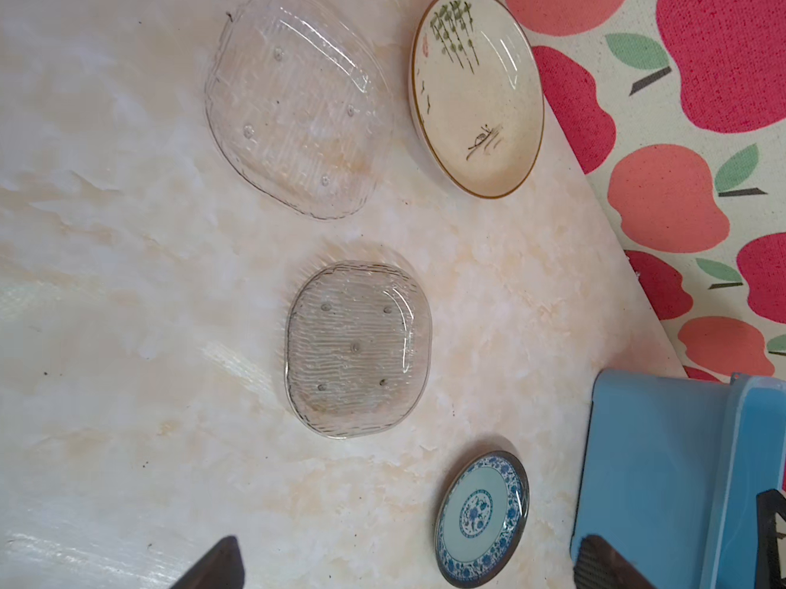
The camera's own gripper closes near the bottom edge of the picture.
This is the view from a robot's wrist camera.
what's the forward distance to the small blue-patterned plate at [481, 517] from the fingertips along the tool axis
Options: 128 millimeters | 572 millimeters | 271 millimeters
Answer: 271 millimeters
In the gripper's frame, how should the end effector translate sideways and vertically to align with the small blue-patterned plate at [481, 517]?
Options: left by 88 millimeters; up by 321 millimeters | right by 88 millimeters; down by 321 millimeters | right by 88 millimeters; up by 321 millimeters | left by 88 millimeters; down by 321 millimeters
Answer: right by 88 millimeters; down by 321 millimeters
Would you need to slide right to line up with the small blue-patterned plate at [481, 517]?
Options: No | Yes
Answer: Yes
